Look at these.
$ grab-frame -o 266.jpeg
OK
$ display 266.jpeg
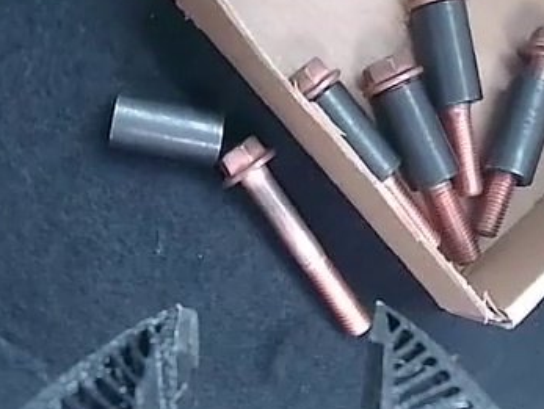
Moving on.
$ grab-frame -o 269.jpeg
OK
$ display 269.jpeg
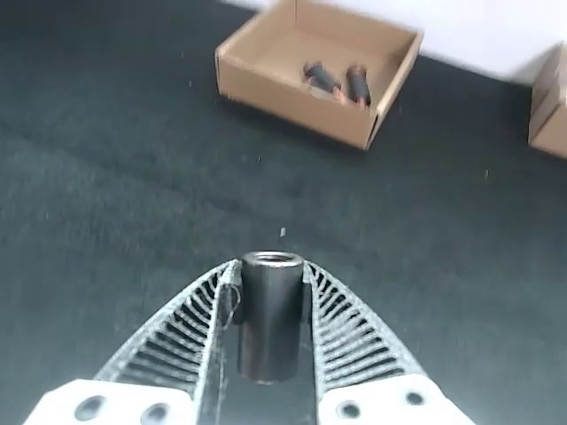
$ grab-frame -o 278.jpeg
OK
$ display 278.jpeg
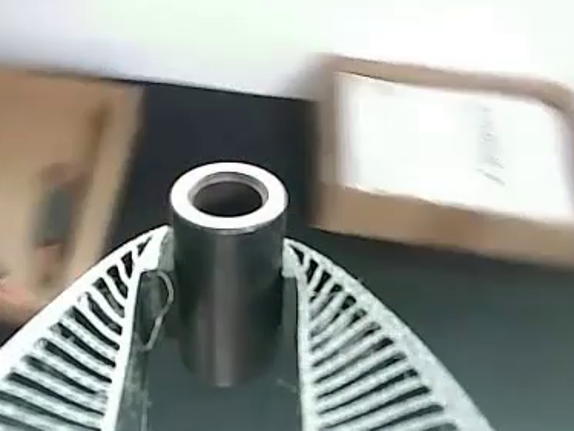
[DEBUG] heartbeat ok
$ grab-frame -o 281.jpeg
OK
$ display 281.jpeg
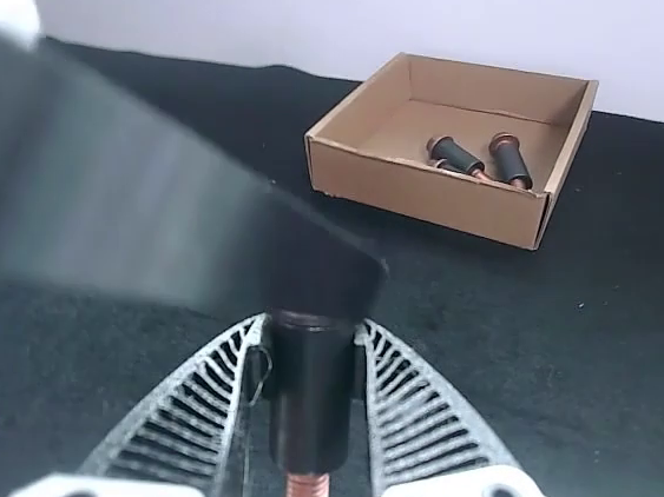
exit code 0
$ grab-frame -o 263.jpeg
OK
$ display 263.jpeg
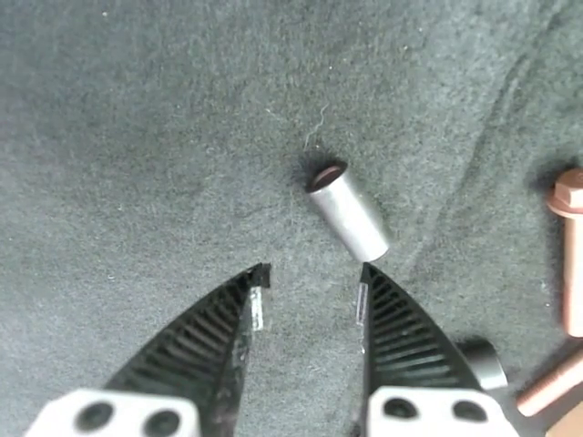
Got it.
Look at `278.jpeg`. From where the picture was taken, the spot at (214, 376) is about 0.134 m away.
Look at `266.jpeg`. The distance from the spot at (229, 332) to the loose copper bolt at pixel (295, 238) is 0.038 m.
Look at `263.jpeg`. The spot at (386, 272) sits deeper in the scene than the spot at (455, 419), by 0.098 m.
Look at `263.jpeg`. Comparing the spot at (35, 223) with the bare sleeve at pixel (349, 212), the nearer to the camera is the bare sleeve at pixel (349, 212).
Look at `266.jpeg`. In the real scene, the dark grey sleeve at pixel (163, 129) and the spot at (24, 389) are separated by 0.093 m, point to point.
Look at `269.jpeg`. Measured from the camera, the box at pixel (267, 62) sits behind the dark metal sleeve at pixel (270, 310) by 0.288 m.
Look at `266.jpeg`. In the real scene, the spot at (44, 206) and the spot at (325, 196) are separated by 0.093 m, point to point.
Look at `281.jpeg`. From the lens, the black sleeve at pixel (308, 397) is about 0.120 m away.
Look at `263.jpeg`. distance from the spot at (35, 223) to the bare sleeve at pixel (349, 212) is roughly 0.134 m
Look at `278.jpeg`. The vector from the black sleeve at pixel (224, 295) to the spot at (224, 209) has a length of 0.018 m.
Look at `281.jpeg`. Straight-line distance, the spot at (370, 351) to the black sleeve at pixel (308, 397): 0.018 m.
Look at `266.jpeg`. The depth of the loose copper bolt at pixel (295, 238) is 0.233 m.
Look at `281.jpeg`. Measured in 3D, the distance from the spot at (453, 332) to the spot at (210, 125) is 0.286 m.
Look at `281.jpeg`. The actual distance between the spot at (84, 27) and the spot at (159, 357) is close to 0.492 m.
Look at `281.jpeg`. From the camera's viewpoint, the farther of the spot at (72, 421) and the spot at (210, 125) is the spot at (210, 125).
